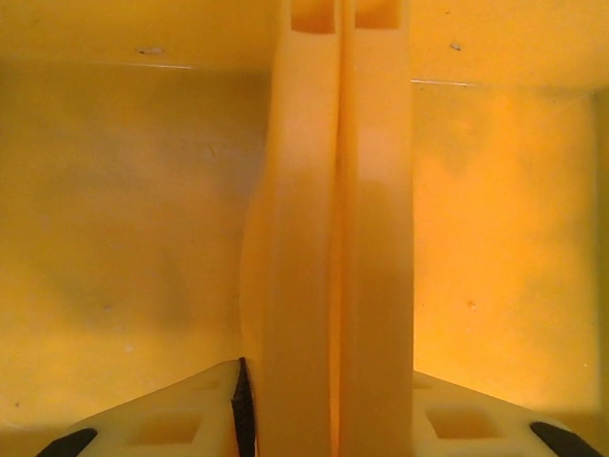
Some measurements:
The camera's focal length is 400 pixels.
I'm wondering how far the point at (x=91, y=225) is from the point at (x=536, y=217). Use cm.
15.0

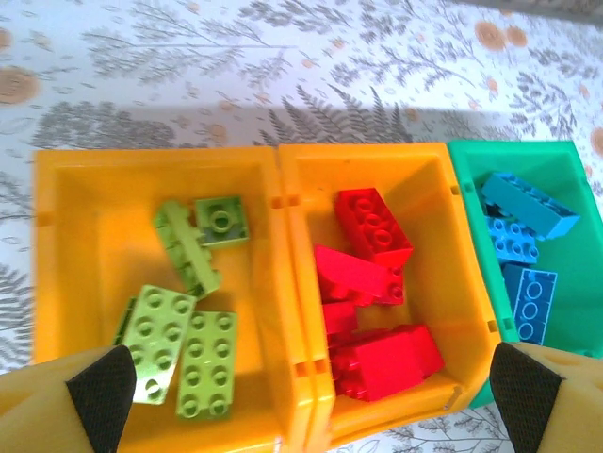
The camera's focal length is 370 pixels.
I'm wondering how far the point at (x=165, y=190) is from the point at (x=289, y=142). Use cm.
11.9

